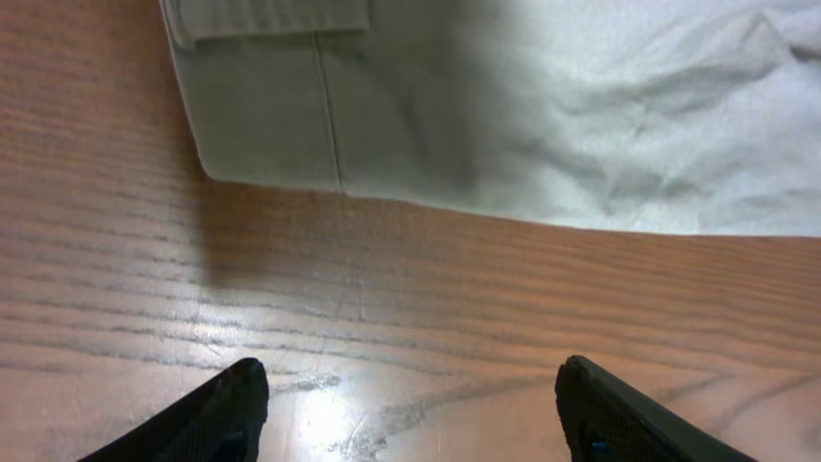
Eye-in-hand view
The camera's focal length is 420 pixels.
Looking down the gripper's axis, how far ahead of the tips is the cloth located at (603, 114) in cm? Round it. Projected onto the approach axis, the distance from the fingertips to the cloth comes to 11 cm.
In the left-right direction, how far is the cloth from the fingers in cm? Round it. The lateral move that lines the hand up with the cloth is 8 cm right.
